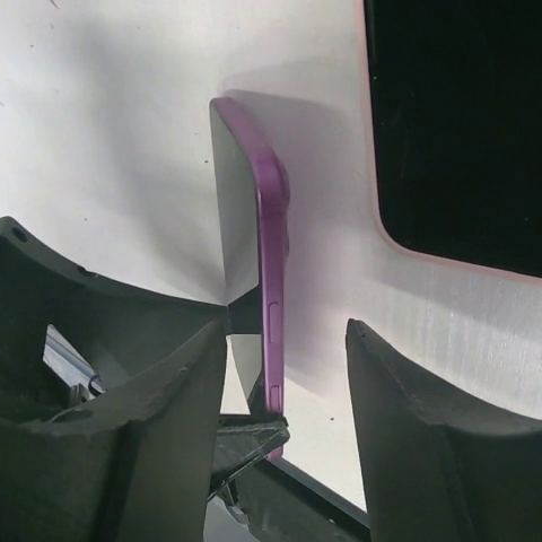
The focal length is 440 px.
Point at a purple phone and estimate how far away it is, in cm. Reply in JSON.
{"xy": [252, 186], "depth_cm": 12.0}
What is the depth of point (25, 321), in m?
0.18
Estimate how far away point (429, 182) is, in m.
0.12
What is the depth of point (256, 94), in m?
0.15
